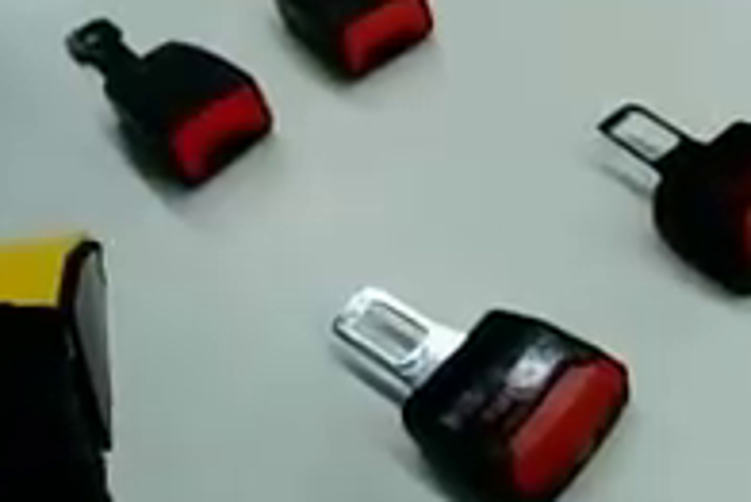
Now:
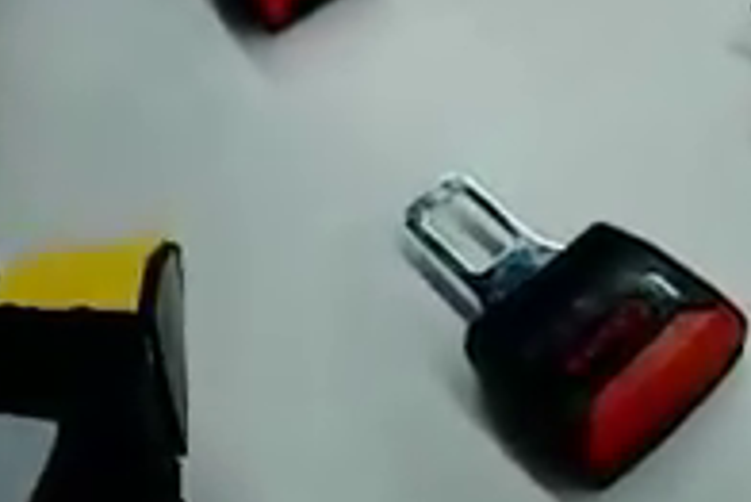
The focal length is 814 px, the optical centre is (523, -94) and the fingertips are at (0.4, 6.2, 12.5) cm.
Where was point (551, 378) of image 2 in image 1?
[473, 437]
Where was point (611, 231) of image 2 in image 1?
[504, 315]
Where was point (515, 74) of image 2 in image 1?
[405, 204]
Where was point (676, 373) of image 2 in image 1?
[576, 421]
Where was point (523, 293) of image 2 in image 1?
[440, 374]
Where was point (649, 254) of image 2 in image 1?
[540, 328]
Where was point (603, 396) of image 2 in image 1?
[519, 446]
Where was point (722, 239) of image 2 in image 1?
[597, 315]
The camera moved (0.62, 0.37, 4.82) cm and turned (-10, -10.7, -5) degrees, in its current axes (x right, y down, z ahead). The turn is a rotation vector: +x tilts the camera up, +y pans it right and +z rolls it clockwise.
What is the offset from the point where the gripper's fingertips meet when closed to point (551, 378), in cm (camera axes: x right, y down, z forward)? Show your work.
Same point in image 1: (473, 437)
Lens distortion: too large to triangulate
Depth ~ 14.4 cm
Right of the camera ~ 0.6 cm
Down from the camera ~ 9.5 cm
Offset = (right, down, depth) - fingertips = (0.6, 9.5, 14.4) - (0.4, 6.2, 12.5) = (0.2, 3.3, 1.9) cm
Would closing now pinch that exact spot? no
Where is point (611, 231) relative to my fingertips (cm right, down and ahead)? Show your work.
Same point in image 1: (504, 315)
Lens distortion: too large to triangulate
Depth ~ 17.2 cm
Right of the camera ~ 2.0 cm
Down from the camera ~ 7.3 cm
Offset = (right, down, depth) - fingertips = (2.0, 7.3, 17.2) - (0.4, 6.2, 12.5) = (1.6, 1.1, 4.7) cm
Would closing now pinch that exact spot? no
